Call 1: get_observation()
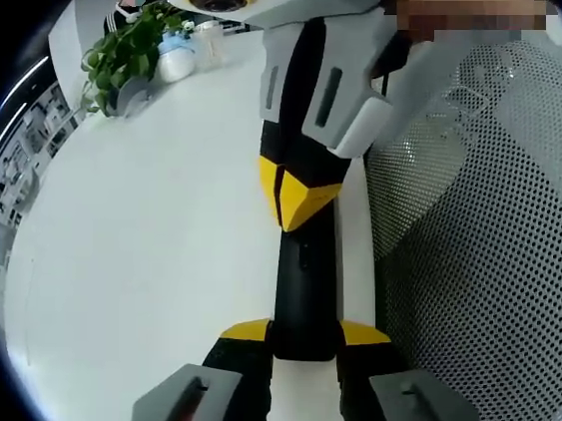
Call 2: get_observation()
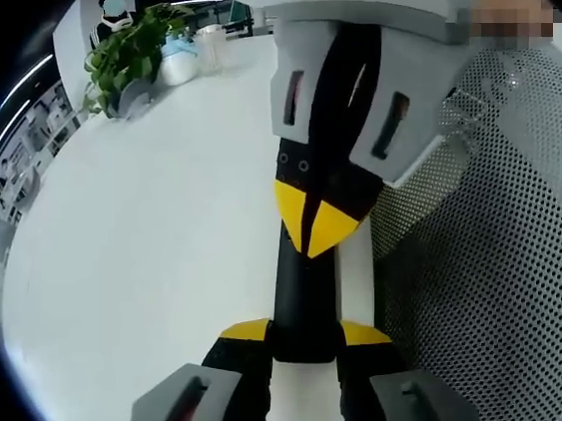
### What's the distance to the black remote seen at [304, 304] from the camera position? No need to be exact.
Around 5 in

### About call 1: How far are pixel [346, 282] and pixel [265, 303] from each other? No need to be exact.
Around 2 in

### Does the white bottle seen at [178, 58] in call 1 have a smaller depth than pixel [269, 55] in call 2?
Yes

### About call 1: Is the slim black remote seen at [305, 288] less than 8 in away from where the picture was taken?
Yes

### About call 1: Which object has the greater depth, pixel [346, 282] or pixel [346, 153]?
Pixel [346, 282]

